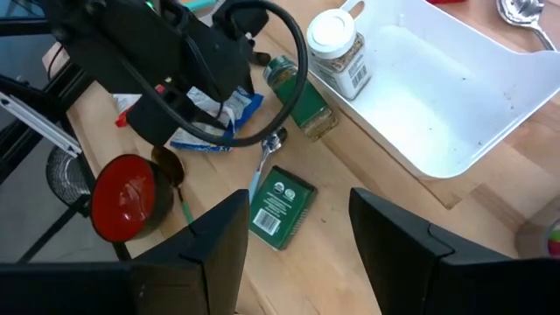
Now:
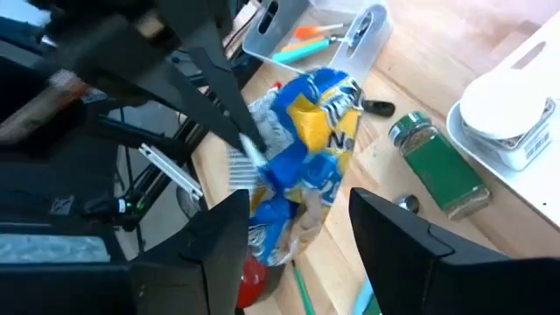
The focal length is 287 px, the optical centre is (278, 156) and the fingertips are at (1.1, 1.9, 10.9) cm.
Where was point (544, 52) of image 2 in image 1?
[366, 10]
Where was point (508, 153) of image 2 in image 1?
[339, 75]
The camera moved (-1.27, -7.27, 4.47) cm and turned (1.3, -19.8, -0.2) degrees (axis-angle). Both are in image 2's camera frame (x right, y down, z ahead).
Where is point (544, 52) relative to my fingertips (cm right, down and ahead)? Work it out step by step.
In image 1: (366, 10)
Lens distortion: small
Without the rotation = (366, 10) rotated by (-1.3, 19.8, 0.2) degrees = (492, -8)
Disparity in y = -8 − 52 = -60 px
Pixels from centre = -8 − 156 = -164 px
Depth = (focal length × move down − pixels from centre × move ahead) ÷ disparity = (287 × (-7.27) − (-164) × 4.47) ÷ (-60) = (-2086.49 − (-733.08)) ÷ (-60) = -1353.41 ÷ (-60) = 22.6 cm
Right of the camera ≈ 21.2 cm
Down from the camera ≈ -8.3 cm
From the fingertips = (right, down, depth) − fingertips = (21.2, -8.3, 22.6) − (1.1, 1.9, 10.9) = (20.1, -10.2, 11.7) cm
Is that point where the fingertips would close? no
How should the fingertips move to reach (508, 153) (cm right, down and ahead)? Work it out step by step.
In image 1: (339, 75)
Lens distortion: small
Without the rotation = (339, 75) rotated by (-1.3, 19.8, 0.2) degrees = (455, 71)
Disparity in y = 71 − 153 = -82 px
Pixels from centre = 71 − 156 = -85 px
Depth = (focal length × move down − pixels from centre × move ahead) ÷ disparity = (287 × (-7.27) − (-85) × 4.47) ÷ (-82) = (-2086.49 − (-379.95)) ÷ (-82) = -1706.54 ÷ (-82) = 20.8 cm
Right of the camera ≈ 16.9 cm
Down from the camera ≈ -0.2 cm
From the fingertips = (right, down, depth) − fingertips = (16.9, -0.2, 20.8) − (1.1, 1.9, 10.9) = (15.8, -2.1, 9.9) cm
Is that point where the fingertips would close? no
